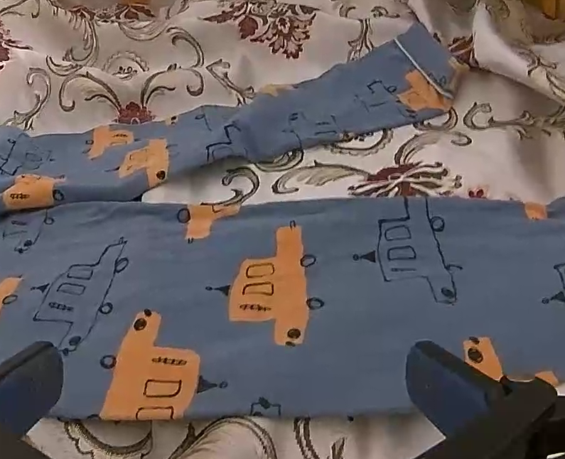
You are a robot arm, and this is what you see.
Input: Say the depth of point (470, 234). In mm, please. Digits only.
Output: 300
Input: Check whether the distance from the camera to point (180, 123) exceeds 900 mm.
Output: No.
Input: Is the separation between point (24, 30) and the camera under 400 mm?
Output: No.
